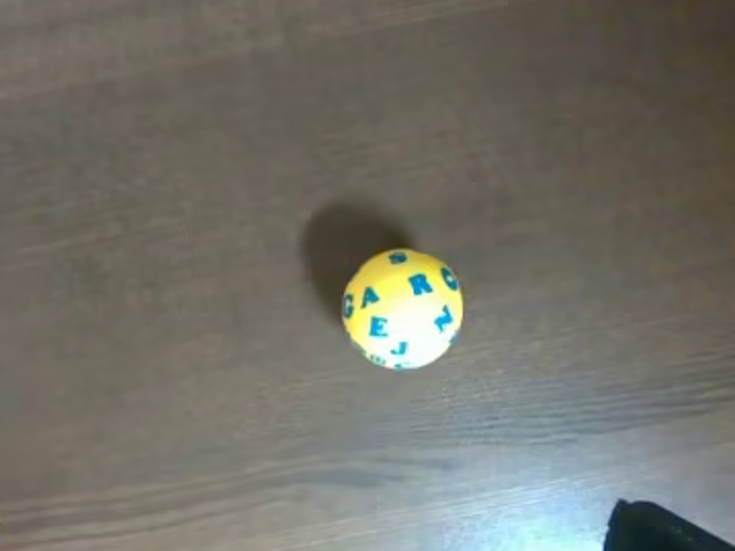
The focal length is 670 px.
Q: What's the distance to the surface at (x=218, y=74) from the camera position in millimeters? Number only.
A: 404
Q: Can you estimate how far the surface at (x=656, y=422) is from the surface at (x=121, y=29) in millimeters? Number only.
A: 411
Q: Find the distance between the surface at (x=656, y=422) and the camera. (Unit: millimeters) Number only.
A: 428
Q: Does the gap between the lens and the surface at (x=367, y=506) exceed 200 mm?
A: yes
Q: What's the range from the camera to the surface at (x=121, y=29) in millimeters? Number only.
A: 398
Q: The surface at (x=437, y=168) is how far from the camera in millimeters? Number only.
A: 419
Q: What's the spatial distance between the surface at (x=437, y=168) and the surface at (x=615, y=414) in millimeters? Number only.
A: 188
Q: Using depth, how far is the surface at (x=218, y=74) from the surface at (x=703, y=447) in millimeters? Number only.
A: 380
